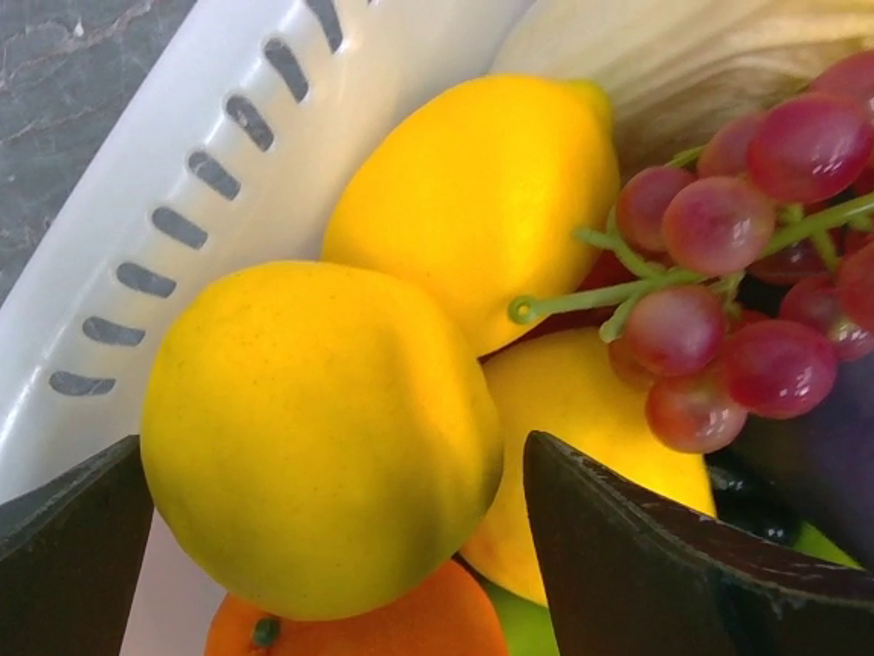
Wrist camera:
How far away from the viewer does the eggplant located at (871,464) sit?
Looks like 13.9 centimeters.
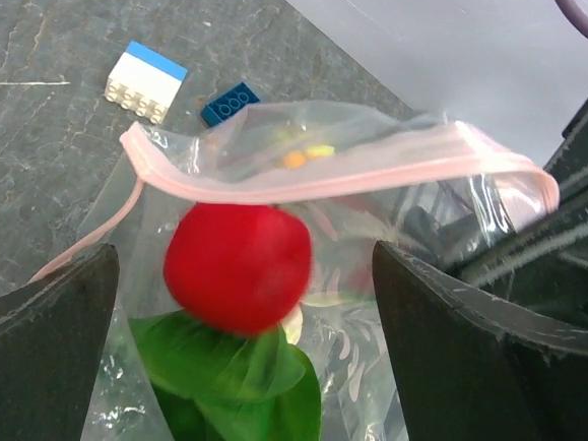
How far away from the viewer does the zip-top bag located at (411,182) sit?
Looks like 10.8 centimeters.
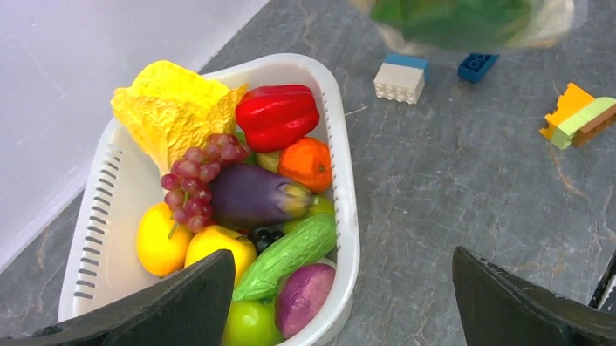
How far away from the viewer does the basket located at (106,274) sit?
Looks like 38.8 centimeters.
